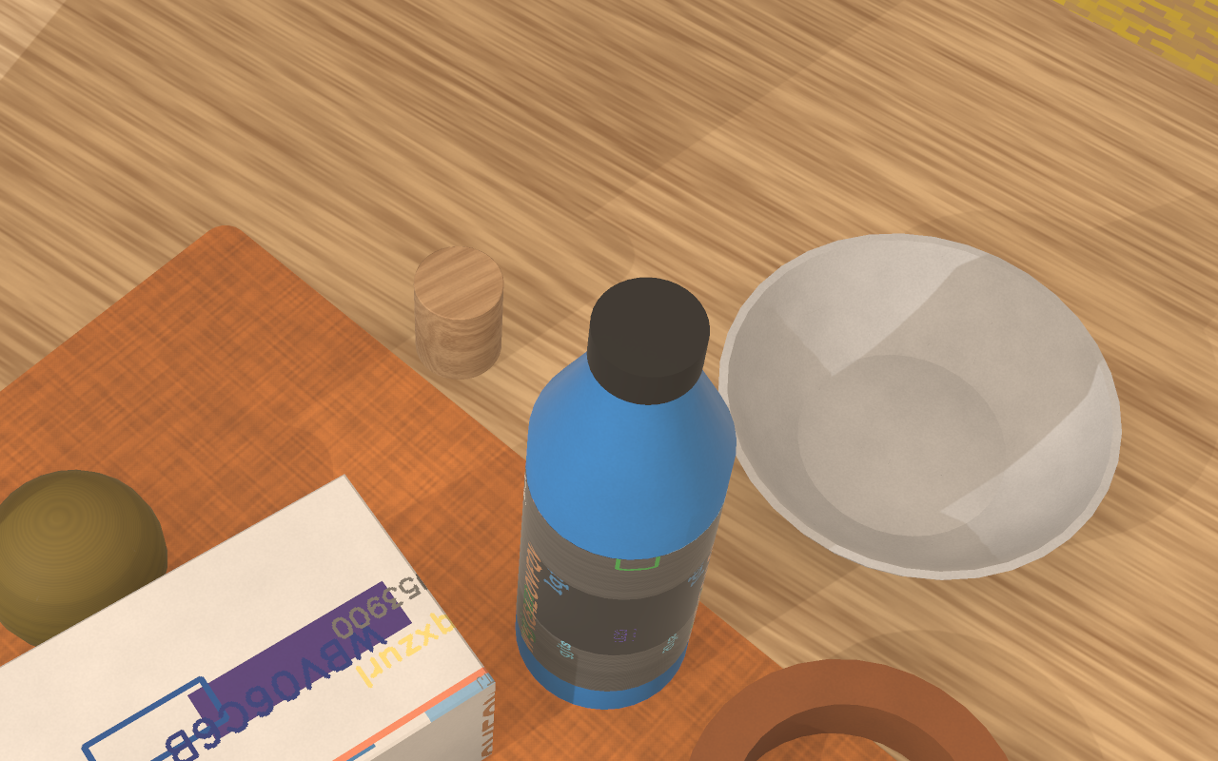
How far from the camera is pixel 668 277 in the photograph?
696 mm

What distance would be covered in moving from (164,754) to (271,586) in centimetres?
5.8

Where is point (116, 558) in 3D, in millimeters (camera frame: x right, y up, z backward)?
(-148, -54, -566)

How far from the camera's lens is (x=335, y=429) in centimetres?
65.1

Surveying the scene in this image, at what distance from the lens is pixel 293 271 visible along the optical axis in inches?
27.00

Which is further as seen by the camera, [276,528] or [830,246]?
[830,246]

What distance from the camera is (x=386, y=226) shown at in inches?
27.54

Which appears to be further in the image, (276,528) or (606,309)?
(276,528)

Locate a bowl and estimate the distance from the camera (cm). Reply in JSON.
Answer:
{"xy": [920, 406], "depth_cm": 66.9}

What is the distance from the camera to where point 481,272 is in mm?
644

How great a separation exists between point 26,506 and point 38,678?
59mm

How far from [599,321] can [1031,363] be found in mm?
250

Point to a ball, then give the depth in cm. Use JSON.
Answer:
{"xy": [73, 551], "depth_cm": 56.0}

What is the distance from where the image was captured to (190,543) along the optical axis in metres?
0.624

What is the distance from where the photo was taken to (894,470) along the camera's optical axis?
654mm

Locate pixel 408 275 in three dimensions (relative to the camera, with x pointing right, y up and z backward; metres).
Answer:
(-0.073, 0.038, -0.688)

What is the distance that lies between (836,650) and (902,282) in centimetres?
13.9

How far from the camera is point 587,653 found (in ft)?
1.866
